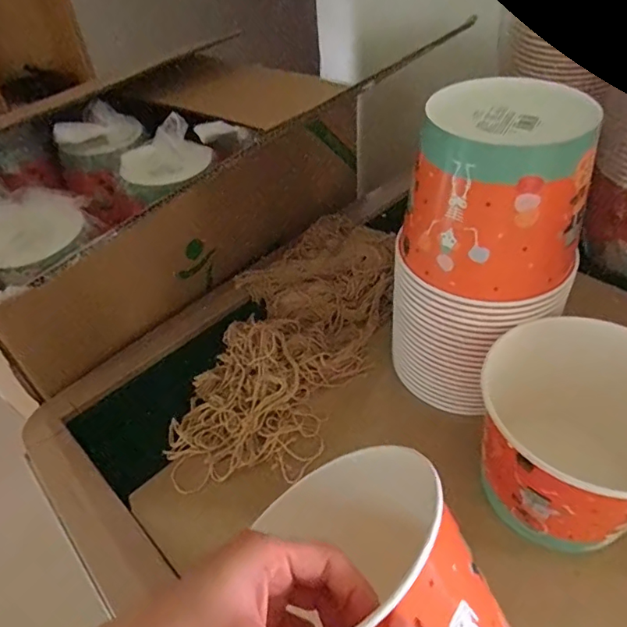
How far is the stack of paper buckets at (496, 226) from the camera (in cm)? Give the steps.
Edges: (517, 77), (460, 414)
Physical size ≈ 31.4 cm
Apparent size = √((517 − 460)² + (414 − 77)²) = 342 px
Focal length ≈ 510 px
Distance = focal length × physical size ÷ apparent size = 510 × 31.4 ÷ 342 = 46.8 cm
